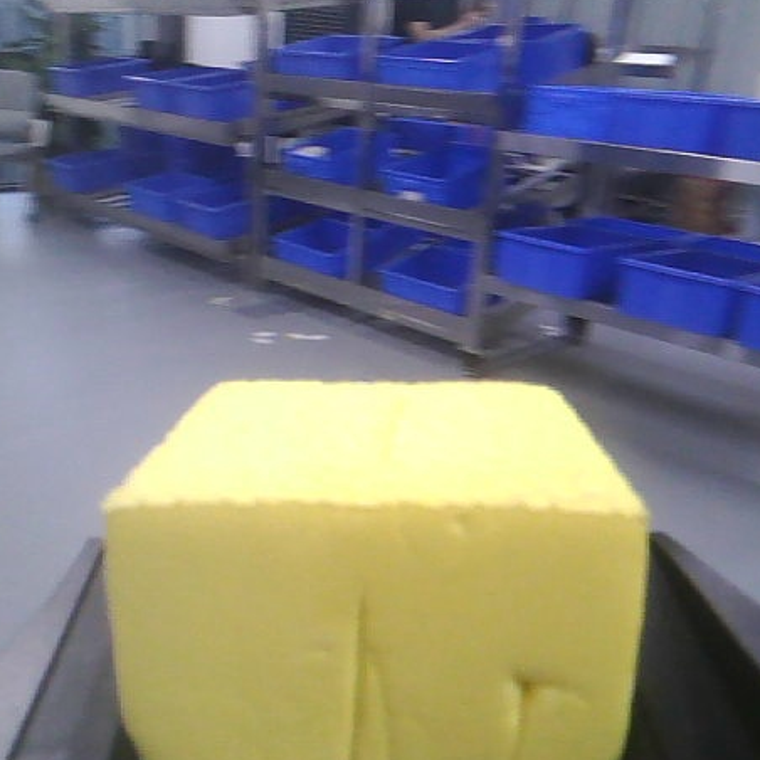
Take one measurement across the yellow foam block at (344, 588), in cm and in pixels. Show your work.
Physical span ≈ 5.4 cm
Edges: (106, 588), (644, 588)
Span in the image = 644 - 106 = 538 px
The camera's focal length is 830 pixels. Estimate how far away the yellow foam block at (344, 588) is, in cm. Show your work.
Distance = focal length · physical span / span in the image = 830 · 5.4 / 538 = 8.3 cm
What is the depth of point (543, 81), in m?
2.782
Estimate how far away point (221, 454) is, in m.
0.092
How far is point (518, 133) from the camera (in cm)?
258.6
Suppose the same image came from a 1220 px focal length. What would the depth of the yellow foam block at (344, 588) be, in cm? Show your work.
Distance = focal length · physical span / span in the image = 1220 · 5.4 / 538 = 12.2 cm
